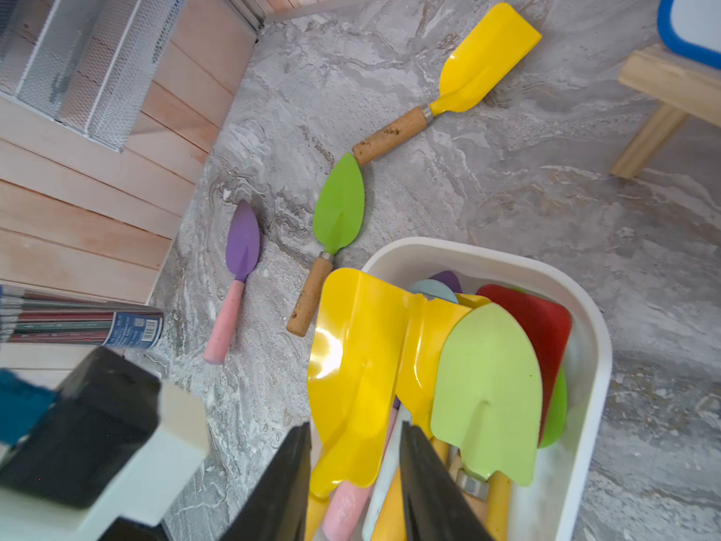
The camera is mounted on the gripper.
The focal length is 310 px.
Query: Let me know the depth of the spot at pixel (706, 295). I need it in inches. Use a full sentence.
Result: From where the picture was taken, the spot at pixel (706, 295) is about 7.5 inches away.
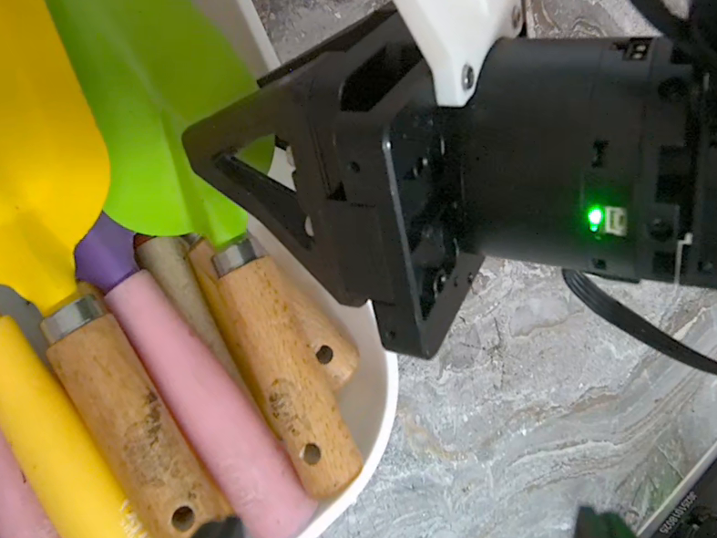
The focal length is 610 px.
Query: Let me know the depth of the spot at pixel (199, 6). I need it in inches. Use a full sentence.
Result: From where the picture was taken, the spot at pixel (199, 6) is about 8.6 inches away.
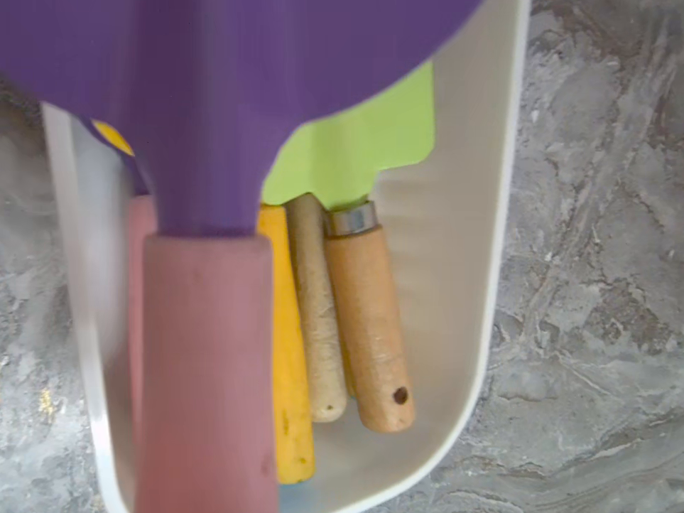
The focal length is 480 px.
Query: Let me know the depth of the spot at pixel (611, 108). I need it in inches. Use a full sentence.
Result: From where the picture was taken, the spot at pixel (611, 108) is about 13.9 inches away.
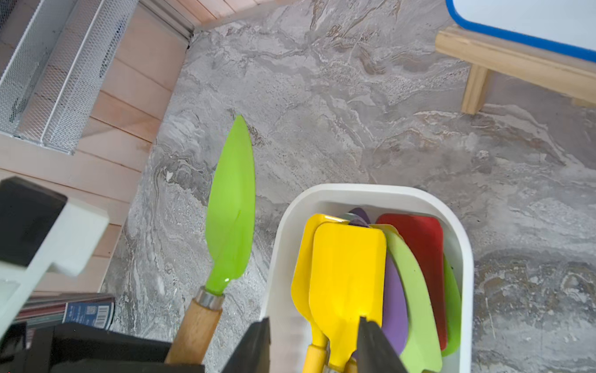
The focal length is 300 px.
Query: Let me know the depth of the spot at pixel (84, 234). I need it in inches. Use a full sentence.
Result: From where the picture was taken, the spot at pixel (84, 234) is about 5.6 inches away.
